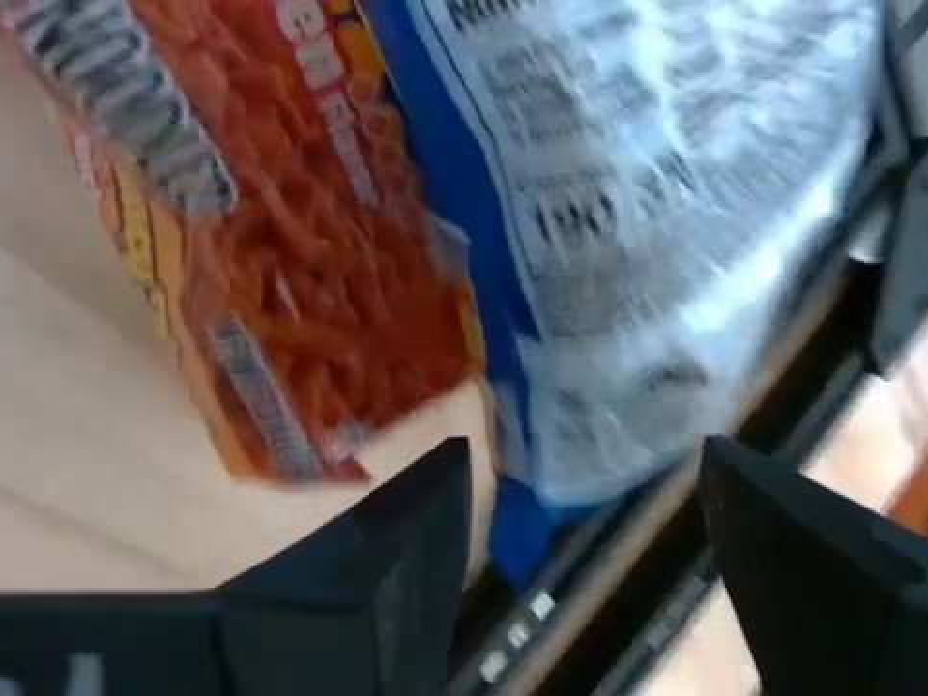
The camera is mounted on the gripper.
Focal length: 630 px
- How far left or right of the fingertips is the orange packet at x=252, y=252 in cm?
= 5 left
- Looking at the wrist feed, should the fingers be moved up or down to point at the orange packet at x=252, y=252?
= up
